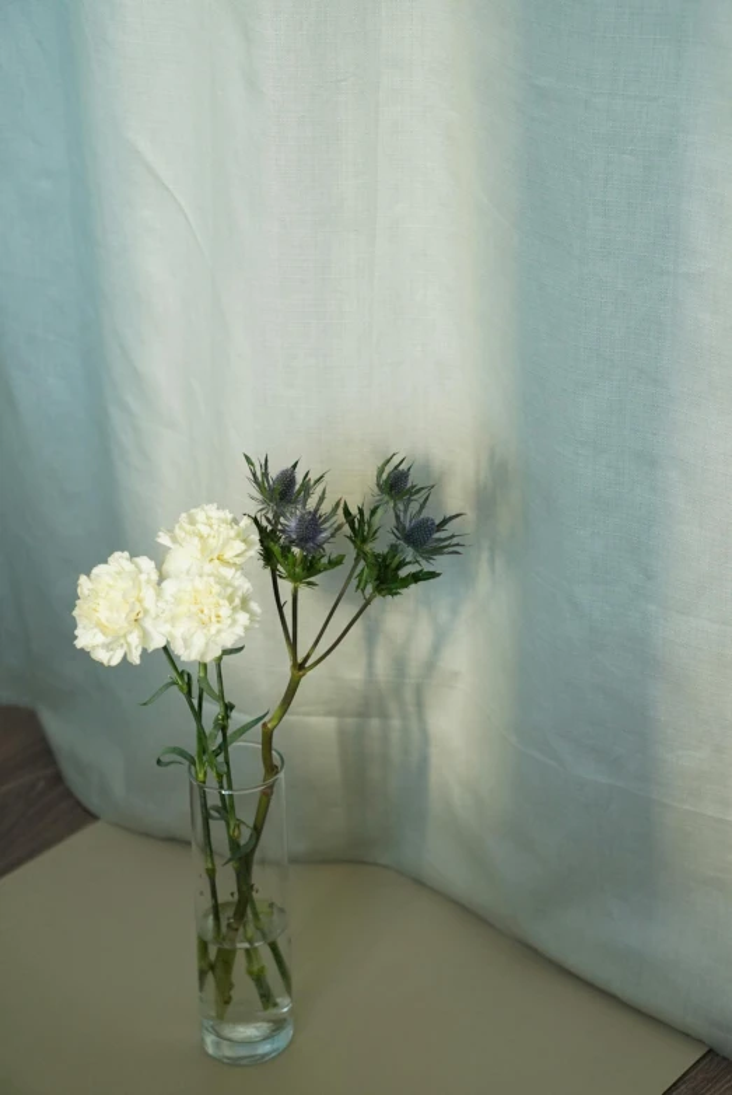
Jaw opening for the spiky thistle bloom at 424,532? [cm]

4.6 cm.

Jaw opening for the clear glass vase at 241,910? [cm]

5.8 cm.

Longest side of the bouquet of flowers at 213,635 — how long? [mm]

367 mm.

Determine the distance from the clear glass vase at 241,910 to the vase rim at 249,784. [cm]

8.2 cm.

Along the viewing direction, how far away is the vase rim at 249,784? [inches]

54.9 in.

